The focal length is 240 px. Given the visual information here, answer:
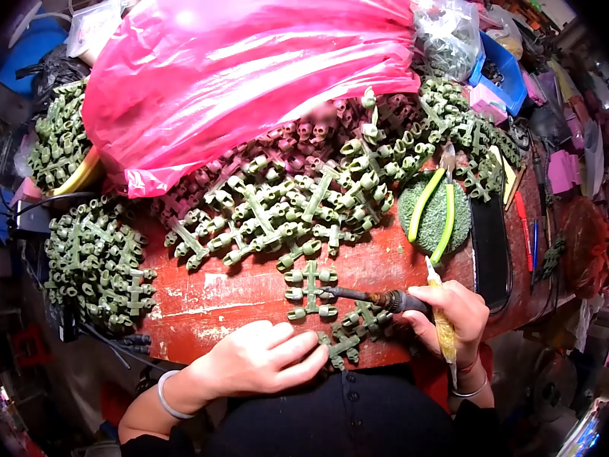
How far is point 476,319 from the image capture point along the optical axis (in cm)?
16.7

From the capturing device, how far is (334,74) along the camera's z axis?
0.20m

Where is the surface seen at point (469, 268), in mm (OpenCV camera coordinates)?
(231, 52, 265)

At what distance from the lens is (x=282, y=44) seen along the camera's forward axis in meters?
0.17

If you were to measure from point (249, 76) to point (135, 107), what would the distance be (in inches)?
4.58

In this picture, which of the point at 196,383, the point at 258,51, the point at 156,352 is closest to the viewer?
the point at 258,51

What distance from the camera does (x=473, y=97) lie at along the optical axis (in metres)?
0.29

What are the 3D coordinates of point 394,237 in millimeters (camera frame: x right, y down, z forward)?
(109, 10, 267)

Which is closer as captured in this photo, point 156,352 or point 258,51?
point 258,51

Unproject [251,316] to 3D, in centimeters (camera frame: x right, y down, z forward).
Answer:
(-6.1, 10.1, 25.3)

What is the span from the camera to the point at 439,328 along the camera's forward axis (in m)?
0.20

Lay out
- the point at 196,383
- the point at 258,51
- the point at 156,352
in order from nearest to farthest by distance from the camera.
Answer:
the point at 258,51
the point at 196,383
the point at 156,352

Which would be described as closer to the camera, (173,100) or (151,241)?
(173,100)

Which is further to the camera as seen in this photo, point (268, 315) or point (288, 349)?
point (268, 315)

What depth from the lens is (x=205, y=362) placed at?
215 mm

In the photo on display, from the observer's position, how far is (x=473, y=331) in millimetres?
165

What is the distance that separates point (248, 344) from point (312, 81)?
272mm

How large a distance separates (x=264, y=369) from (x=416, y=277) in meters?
0.20

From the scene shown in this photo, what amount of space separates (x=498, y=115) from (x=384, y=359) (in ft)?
1.44

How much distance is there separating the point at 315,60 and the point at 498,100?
1.190 feet

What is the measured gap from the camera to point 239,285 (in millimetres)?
258

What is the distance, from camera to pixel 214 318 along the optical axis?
0.826 ft

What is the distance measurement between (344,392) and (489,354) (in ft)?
2.01
